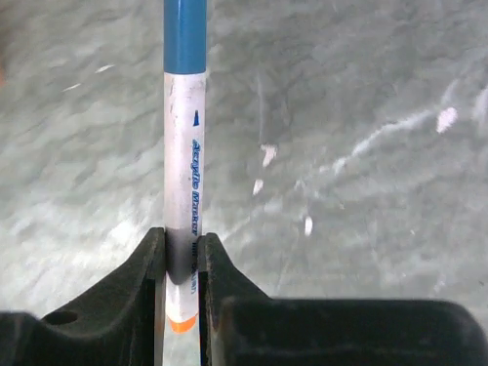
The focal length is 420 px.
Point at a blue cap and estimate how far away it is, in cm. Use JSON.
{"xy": [190, 52], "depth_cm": 11.9}
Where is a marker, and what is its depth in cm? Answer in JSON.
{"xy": [176, 105], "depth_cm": 12.4}
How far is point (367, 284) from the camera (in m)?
0.212
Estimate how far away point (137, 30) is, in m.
0.171
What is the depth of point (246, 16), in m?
0.169
